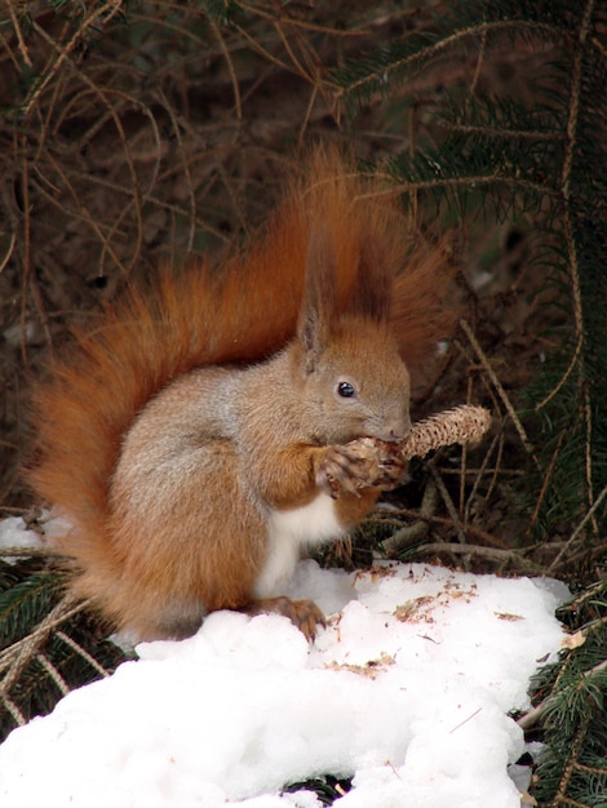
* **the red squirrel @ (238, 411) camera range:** 29.3 inches.
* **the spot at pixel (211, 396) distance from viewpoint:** 29.6 inches.
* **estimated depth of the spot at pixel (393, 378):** 28.5 inches.
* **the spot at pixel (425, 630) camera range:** 27.4 inches.
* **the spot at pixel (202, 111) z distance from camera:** 38.3 inches.
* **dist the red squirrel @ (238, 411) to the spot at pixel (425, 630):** 5.1 inches.
